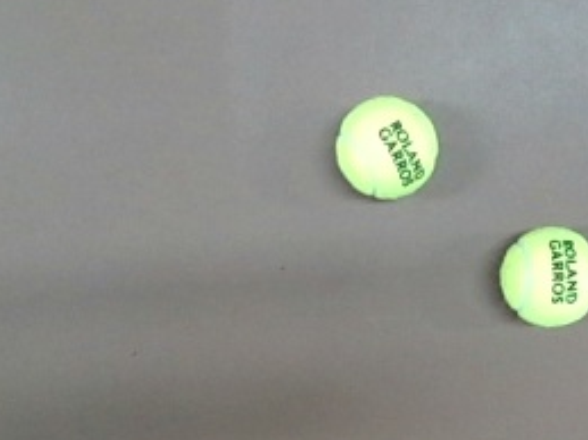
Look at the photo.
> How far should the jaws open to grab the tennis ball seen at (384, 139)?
0.066 m
